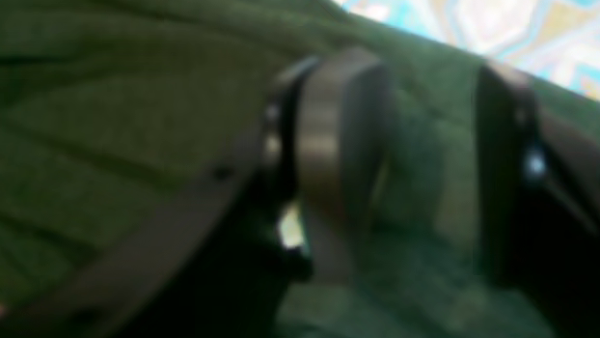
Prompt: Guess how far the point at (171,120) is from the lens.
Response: 7 inches

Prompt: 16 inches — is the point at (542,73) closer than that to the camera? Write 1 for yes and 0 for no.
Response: 1

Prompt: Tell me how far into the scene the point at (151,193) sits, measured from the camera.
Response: 7 inches

